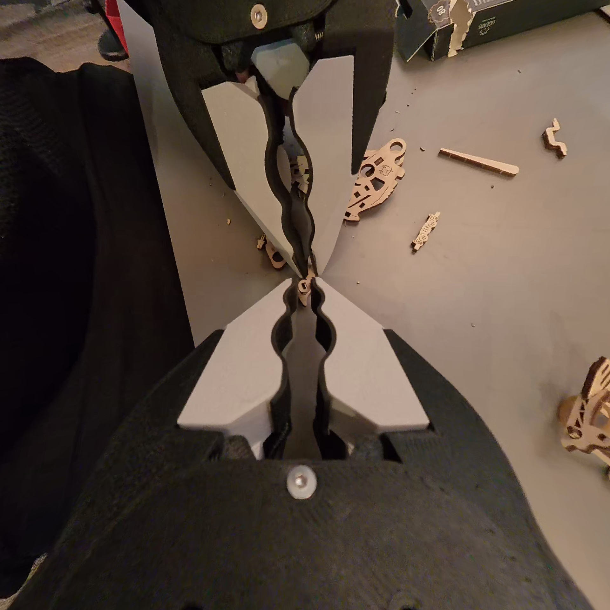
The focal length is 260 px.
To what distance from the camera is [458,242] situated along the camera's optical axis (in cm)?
16.8

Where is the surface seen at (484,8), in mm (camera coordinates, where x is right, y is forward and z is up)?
(133, 190, 220)

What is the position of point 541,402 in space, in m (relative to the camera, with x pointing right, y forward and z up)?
(0.127, 0.137, -0.052)

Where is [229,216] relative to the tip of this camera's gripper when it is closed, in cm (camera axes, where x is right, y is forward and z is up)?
(-5.7, 3.8, 5.1)

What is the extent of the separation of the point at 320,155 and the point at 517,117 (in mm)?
186

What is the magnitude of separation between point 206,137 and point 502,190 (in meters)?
0.190

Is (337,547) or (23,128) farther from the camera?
(23,128)

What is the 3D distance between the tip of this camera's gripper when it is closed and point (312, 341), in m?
0.038

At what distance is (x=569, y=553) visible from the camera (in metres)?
0.119

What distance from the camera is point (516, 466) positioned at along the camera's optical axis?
0.130m

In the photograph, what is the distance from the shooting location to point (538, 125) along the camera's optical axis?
18.8cm

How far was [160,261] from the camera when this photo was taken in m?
0.187

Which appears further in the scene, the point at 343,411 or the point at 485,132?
the point at 485,132

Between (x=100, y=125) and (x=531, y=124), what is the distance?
35.3cm

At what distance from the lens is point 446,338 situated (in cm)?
15.2

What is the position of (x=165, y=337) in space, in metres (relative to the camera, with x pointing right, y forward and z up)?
(-0.095, 0.173, -0.022)

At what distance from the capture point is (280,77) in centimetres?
11.8

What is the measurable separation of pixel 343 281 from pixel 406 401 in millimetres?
107

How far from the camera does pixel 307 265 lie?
0.163 meters

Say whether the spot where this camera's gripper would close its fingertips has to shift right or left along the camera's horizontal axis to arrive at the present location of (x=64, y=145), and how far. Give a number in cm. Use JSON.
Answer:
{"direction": "left", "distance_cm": 18.5}

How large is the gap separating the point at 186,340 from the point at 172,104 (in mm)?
214

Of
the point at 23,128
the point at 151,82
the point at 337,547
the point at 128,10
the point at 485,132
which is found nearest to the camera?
the point at 337,547

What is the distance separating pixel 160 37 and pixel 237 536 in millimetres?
159

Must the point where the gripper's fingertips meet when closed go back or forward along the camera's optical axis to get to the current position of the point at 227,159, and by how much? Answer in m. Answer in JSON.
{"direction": "back", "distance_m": 0.030}

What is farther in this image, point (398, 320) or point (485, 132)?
point (485, 132)

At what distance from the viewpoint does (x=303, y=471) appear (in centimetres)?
5.2

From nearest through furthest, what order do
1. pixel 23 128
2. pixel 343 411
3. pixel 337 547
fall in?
1. pixel 337 547
2. pixel 343 411
3. pixel 23 128
